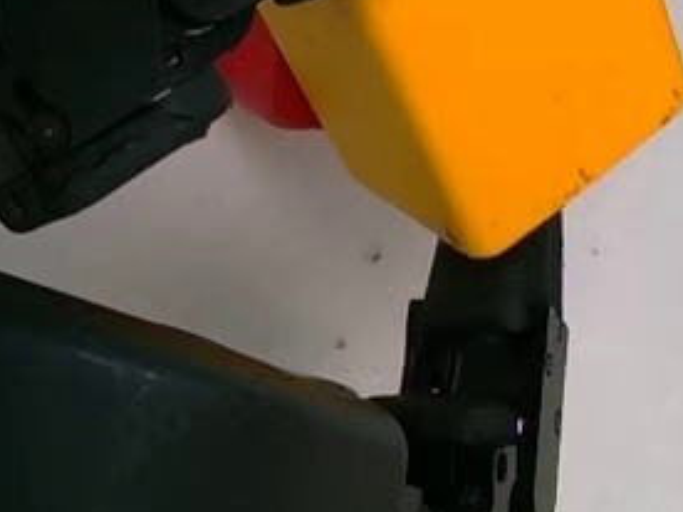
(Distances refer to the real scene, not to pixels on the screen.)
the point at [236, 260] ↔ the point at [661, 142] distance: 5.3 in.
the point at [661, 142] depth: 11.5 in.
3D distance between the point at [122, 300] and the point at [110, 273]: 0.3 in.
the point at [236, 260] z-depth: 9.8 in.
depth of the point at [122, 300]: 9.3 in.
